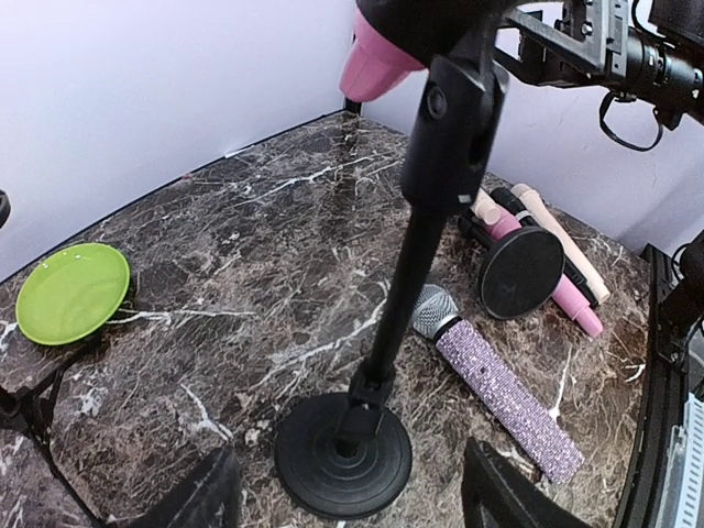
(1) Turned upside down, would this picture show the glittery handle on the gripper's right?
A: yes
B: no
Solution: B
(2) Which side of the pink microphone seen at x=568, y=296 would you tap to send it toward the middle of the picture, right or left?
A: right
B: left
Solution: A
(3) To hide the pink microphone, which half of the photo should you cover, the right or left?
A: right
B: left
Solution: A
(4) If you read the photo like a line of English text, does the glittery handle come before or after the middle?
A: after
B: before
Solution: A
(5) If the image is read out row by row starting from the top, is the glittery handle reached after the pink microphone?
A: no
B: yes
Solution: B
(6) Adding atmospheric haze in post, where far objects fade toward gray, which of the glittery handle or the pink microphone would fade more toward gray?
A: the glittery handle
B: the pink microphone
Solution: B
